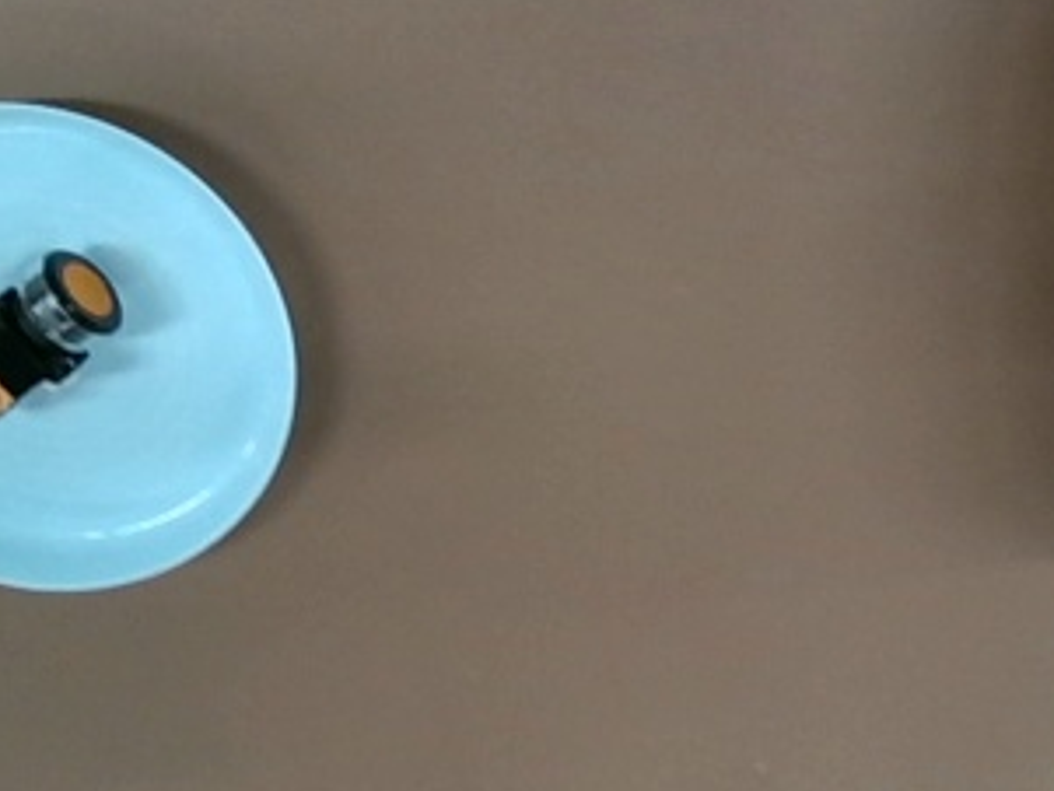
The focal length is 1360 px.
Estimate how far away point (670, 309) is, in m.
0.505
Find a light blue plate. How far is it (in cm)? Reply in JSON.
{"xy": [117, 474], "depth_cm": 51.3}
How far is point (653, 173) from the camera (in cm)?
48.8
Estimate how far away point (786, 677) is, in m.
0.560
